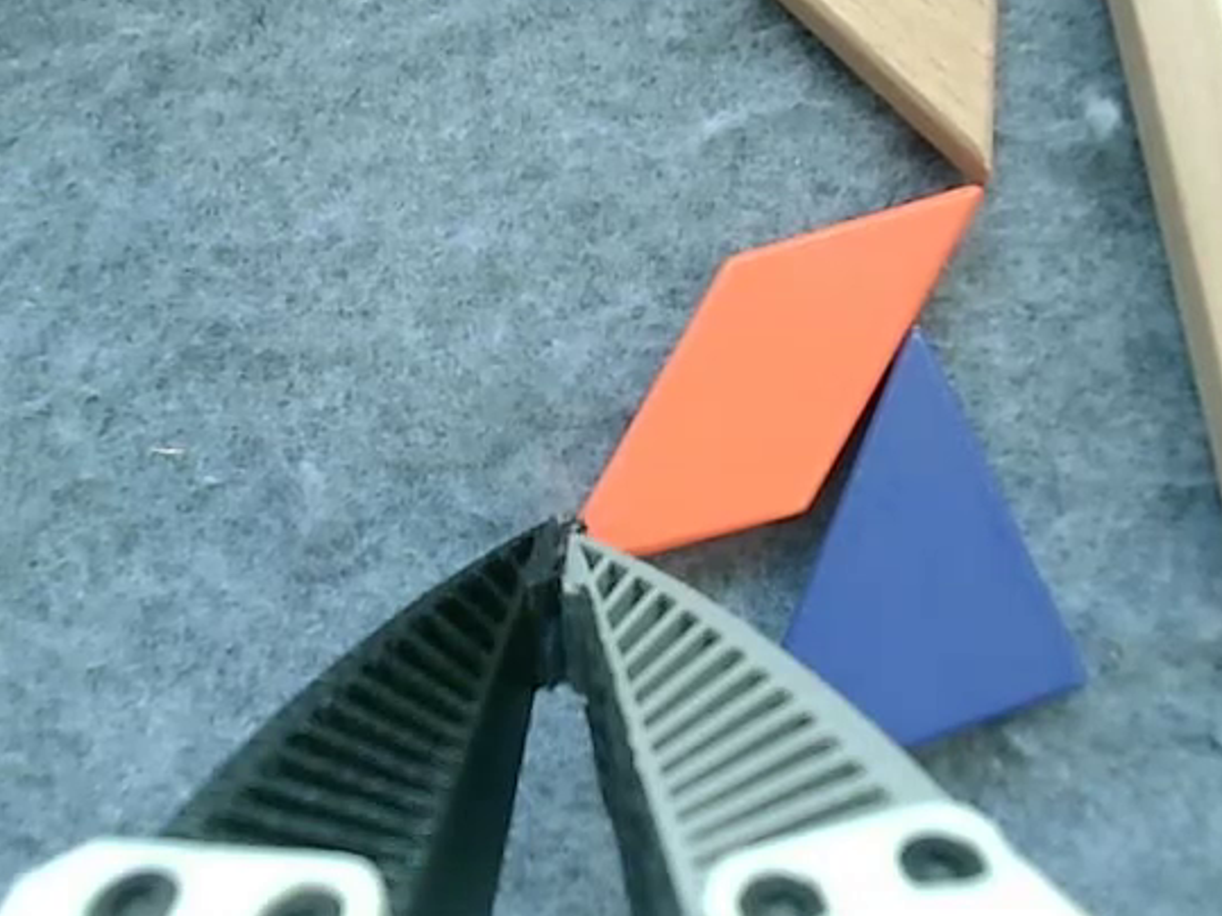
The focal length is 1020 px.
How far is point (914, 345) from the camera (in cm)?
13.0
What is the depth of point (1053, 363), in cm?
13.5
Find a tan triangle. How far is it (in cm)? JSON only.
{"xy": [910, 14], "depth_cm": 13.6}
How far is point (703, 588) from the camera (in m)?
0.138
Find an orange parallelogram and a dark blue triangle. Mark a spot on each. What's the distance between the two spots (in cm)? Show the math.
Orange parallelogram: at (781, 375), depth ~ 13.1 cm
Dark blue triangle: at (919, 572), depth ~ 12.5 cm
Difference in the image plane ~ 2.9 cm
Depth difference = 13.1 - 12.5 = 0.6 cm
Total distance = sqrt(difference in the image plane**2 + depth difference**2) = sqrt(2.9**2 + 0.6**2) = 3.0 cm
